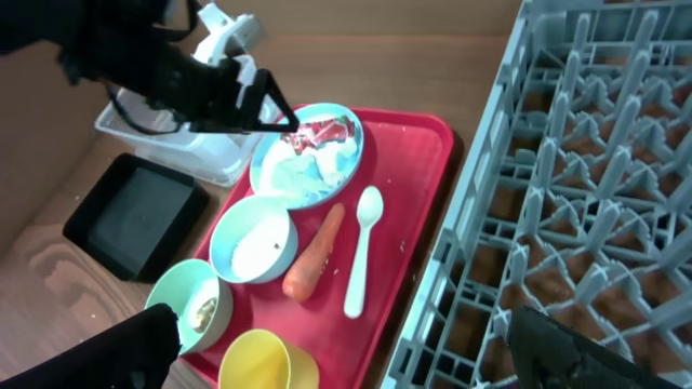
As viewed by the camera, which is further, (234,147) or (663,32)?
(234,147)

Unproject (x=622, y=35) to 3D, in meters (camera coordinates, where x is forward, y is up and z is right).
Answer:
(0.406, 0.185, 0.327)

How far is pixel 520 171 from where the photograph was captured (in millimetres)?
385

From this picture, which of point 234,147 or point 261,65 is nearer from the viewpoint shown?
point 234,147

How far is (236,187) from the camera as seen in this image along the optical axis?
1.779 ft

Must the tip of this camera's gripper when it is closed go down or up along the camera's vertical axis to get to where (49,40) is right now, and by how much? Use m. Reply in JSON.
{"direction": "up", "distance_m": 0.143}

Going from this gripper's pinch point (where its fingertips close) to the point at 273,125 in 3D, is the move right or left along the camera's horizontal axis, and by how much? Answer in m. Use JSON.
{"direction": "left", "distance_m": 0.072}

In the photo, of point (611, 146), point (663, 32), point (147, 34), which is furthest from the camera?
point (663, 32)

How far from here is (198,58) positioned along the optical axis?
361mm

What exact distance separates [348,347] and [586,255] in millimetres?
252

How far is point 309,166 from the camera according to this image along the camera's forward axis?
1.607ft

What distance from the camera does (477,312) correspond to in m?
0.342

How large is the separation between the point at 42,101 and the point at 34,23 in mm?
659

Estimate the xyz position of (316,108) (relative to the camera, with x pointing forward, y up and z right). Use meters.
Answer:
(0.546, 0.133, -0.041)

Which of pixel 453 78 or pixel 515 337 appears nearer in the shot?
pixel 515 337

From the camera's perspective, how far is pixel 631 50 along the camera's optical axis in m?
0.389

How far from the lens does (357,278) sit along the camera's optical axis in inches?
15.69

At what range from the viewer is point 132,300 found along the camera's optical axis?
0.532m

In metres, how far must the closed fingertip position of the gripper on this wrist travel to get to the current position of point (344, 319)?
0.314

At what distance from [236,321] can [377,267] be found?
0.195 metres

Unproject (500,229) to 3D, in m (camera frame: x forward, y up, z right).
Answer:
(0.363, -0.037, 0.163)

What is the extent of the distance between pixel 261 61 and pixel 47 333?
61.5 centimetres

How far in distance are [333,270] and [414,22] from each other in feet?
1.353

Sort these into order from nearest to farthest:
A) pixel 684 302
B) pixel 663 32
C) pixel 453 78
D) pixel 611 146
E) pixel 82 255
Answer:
pixel 684 302, pixel 611 146, pixel 663 32, pixel 453 78, pixel 82 255

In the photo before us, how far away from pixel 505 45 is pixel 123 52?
18.59 inches

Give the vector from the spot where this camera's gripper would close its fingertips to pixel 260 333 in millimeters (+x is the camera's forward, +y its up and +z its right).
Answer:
(232, -96, -77)

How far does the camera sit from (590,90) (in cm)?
38.6
